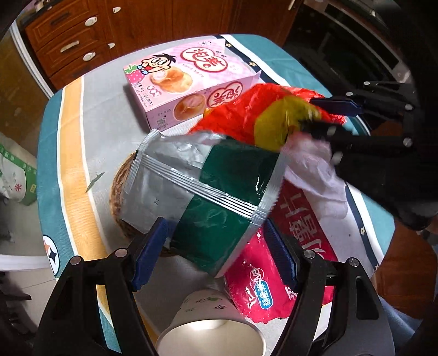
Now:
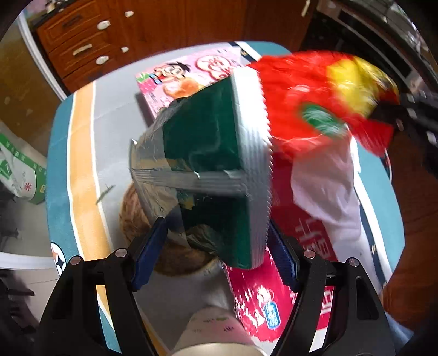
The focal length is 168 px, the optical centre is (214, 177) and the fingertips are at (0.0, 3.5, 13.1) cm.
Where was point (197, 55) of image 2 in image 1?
[183, 47]
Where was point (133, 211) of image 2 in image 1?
[121, 194]
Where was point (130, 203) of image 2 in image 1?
[118, 186]
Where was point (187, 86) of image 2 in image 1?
[173, 75]
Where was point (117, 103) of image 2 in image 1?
[105, 95]
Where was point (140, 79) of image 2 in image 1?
[128, 71]
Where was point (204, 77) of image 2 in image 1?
[190, 67]
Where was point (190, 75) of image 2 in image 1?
[175, 65]
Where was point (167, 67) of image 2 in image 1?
[154, 59]
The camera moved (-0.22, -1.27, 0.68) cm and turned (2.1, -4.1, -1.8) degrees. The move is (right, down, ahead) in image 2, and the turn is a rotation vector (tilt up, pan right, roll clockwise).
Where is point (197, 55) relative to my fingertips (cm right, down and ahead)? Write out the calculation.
Same point in image 1: (183, 47)
Lens distortion: too large to triangulate
Depth by eye ~ 19.9 cm
Right of the camera ~ -2.4 cm
Down from the camera ~ -18.0 cm
Offset = (right, down, depth) - fingertips = (-2.4, -18.0, 19.9) - (0.0, 3.5, 13.1) = (-2.4, -21.5, 6.8) cm
Is that point where the fingertips would close? no
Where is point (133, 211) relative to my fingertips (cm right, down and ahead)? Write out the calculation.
Same point in image 1: (121, 194)
Lens distortion: too large to triangulate
Depth by eye ~ 15.0 cm
Right of the camera ~ -8.0 cm
Down from the camera ~ 3.3 cm
Offset = (right, down, depth) - fingertips = (-8.0, 3.3, 15.0) - (0.0, 3.5, 13.1) = (-8.0, -0.2, 1.9) cm
Is that point where the fingertips would close? no
